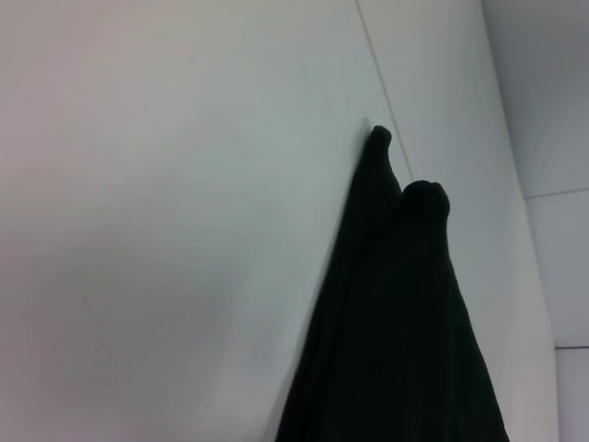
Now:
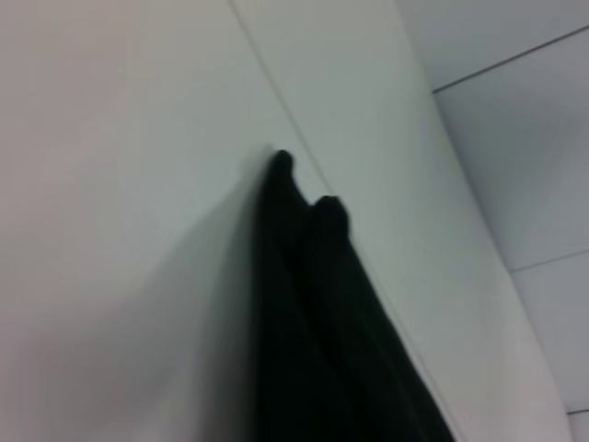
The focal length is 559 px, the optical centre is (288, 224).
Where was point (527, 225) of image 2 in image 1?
[552, 151]
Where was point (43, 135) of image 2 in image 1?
out of view
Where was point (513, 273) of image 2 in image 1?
[527, 202]
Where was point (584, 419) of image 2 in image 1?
[572, 356]
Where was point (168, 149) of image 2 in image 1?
out of view
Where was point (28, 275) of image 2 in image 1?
out of view
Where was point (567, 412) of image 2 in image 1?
[555, 347]
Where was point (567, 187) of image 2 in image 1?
out of view
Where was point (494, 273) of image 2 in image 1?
[510, 196]
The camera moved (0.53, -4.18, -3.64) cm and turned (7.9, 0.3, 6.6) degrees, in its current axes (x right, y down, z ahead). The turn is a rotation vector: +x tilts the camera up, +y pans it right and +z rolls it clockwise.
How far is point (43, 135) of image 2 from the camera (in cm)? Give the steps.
Match in image 1: out of view, so can't triangulate
Depth by eye ≈ 17.7 cm
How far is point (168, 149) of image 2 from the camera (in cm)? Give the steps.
Match in image 1: out of view, so can't triangulate
Depth by eye ≈ 23.4 cm
